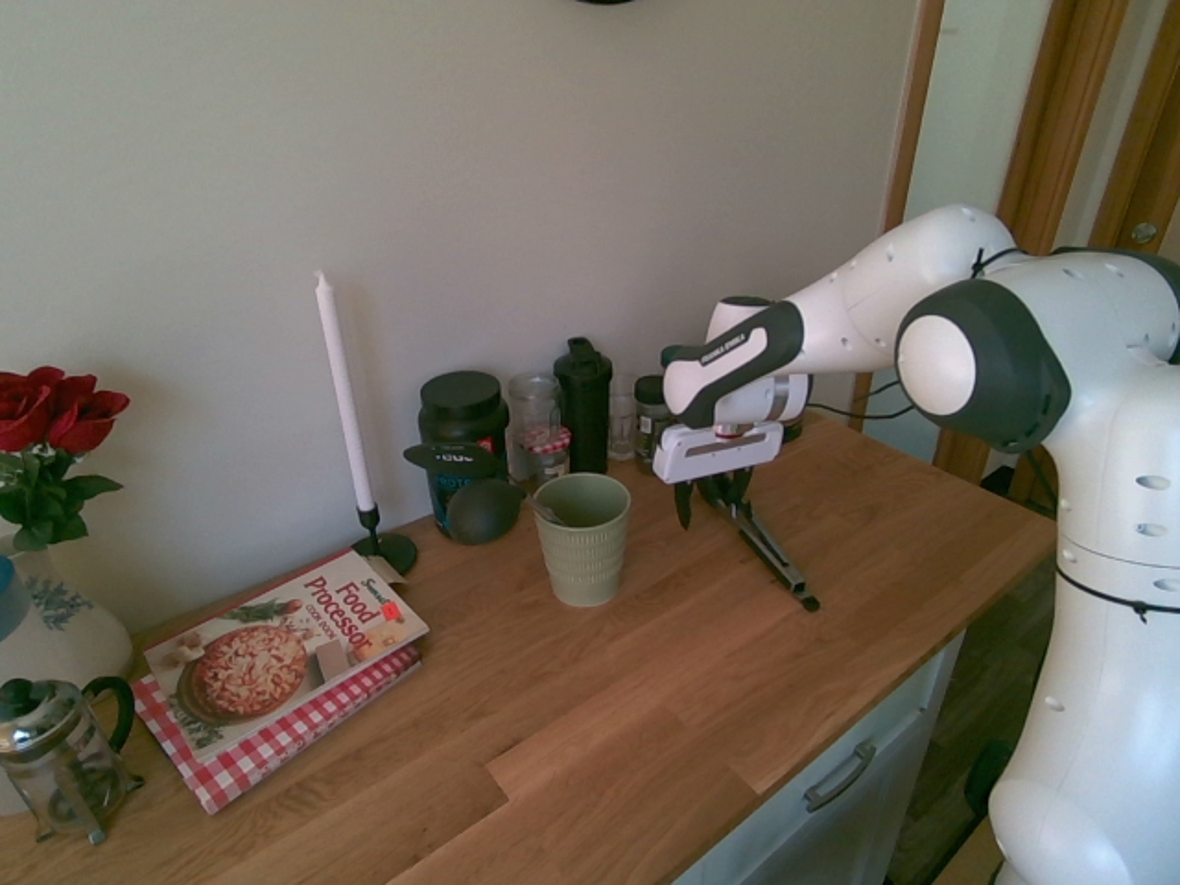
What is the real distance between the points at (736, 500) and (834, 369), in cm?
43.1
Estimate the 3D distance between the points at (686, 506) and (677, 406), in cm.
24.6
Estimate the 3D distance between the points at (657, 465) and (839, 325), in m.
0.404
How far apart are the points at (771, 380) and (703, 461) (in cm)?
20.2
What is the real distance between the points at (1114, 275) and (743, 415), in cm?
41.9
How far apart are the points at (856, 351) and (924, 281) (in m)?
0.107
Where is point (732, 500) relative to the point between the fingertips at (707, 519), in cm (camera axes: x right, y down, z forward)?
3.9, -2.8, 0.0
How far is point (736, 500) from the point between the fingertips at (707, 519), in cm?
5.2
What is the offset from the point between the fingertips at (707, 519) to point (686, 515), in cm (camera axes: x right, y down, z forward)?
-3.6, -1.0, -4.1
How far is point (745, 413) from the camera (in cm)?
85.3
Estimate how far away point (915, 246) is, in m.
0.561
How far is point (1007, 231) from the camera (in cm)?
55.0
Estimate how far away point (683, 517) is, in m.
1.066
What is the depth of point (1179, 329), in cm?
48.3
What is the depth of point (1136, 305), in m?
0.469
